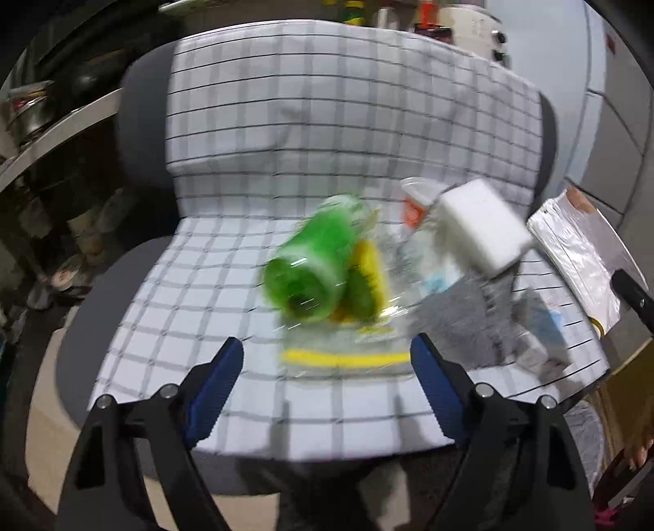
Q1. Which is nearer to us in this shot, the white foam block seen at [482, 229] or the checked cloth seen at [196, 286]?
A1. The white foam block is nearer.

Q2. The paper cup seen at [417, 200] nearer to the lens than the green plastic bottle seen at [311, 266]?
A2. no

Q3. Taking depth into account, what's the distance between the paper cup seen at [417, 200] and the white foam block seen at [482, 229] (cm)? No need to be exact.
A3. Close to 11 centimeters.

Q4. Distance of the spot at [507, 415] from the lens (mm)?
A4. Depth: 54 millimeters.

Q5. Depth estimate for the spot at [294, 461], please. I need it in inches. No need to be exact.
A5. 6 inches.

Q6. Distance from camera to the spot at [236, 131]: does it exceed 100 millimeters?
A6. yes

